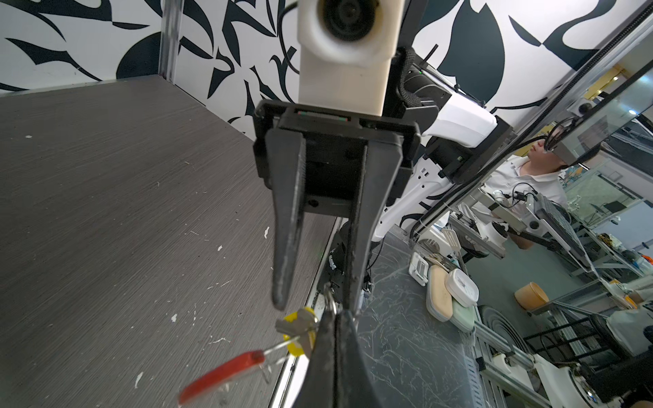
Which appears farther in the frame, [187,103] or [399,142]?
[187,103]

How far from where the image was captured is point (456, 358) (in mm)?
591

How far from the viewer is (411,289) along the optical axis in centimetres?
68.2

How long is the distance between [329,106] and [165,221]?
454mm

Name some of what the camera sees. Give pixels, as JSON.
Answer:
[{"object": "yellow key", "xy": [300, 336]}]

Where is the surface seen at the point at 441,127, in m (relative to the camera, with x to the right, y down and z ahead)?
(0.136, -0.081, 0.293)

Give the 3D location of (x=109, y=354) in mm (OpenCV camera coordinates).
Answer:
(-298, 196, 301)

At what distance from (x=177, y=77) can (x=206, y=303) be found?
0.762 metres

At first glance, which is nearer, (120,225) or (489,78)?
(120,225)

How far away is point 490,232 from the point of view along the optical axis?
1.205m

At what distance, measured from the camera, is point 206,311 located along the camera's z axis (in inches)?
15.22

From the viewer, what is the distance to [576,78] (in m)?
0.535

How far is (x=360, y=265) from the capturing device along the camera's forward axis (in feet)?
0.342

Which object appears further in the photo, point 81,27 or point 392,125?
point 81,27

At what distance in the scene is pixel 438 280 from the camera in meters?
0.711

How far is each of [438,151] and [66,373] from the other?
604 millimetres

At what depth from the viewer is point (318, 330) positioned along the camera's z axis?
84 mm

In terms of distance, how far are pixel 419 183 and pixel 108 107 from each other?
74.8cm
